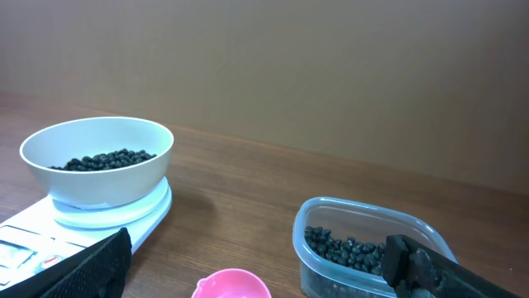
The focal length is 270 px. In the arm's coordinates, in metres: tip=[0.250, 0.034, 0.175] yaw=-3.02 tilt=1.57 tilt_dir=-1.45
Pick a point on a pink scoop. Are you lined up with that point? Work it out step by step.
Pink scoop: pixel (232, 282)
Going straight down, the gripper lands: below the picture
Error right in the picture ≈ -0.009 m
Error up in the picture ≈ 0.105 m
Picture right, in the arm's axes = (cos(yaw), sin(yaw)) = (cos(-3.02), sin(-3.02)) = (-0.993, -0.121)
Picture up, in the arm's axes = (-sin(yaw), cos(yaw)) = (0.121, -0.993)
Move = error right × picture right + error up × picture up = -0.009 × (-0.993, -0.121) + 0.105 × (0.121, -0.993) = (0.022, -0.103) m
Goal = tip + move = (0.250, 0.034) + (0.022, -0.103) = (0.272, -0.069) m
Length of the move = √(0.022² + (-0.103)²) = 0.105 m
Lined up (within 0.02 m)? 0.105 ≥ 0.02, so no
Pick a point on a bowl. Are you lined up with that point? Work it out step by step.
Bowl: pixel (100, 189)
Going straight down, the gripper lands: below the picture
Error right in the picture ≈ -0.161 m
Error up in the picture ≈ 0.167 m
Picture right, in the arm's axes = (cos(yaw), sin(yaw)) = (cos(-3.02), sin(-3.02)) = (-0.993, -0.121)
Picture up, in the arm's axes = (-sin(yaw), cos(yaw)) = (0.121, -0.993)
Move = error right × picture right + error up × picture up = -0.161 × (-0.993, -0.121) + 0.167 × (0.121, -0.993) = (0.180, -0.146) m
Goal = tip + move = (0.250, 0.034) + (0.180, -0.146) = (0.430, -0.112) m
Length of the move = √(0.180² + (-0.146)²) = 0.232 m
Lined up (within 0.02 m)? 0.232 ≥ 0.02, so no
